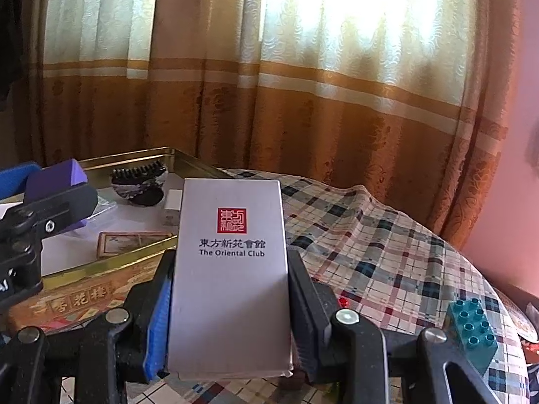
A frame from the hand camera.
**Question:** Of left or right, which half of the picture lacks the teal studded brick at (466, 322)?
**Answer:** Left.

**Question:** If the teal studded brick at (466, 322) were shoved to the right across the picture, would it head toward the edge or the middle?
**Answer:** The edge.

